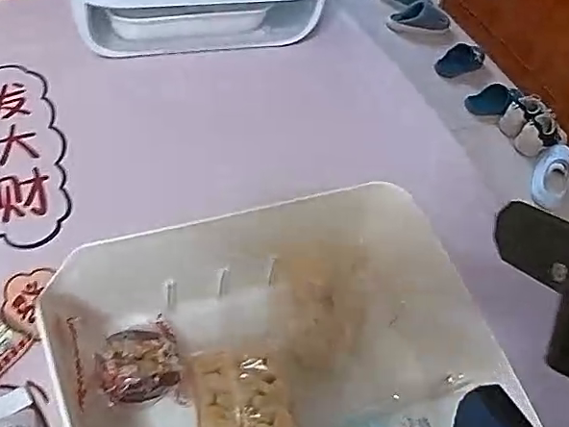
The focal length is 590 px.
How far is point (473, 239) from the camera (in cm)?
46.5
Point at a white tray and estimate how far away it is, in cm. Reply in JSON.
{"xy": [109, 263], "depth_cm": 34.2}
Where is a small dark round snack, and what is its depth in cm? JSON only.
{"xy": [137, 364], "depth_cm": 34.7}
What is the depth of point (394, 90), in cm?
57.5
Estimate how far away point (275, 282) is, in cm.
40.8
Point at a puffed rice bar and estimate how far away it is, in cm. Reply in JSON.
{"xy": [243, 408], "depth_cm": 31.8}
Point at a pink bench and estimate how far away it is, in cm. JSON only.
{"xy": [205, 129], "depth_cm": 51.7}
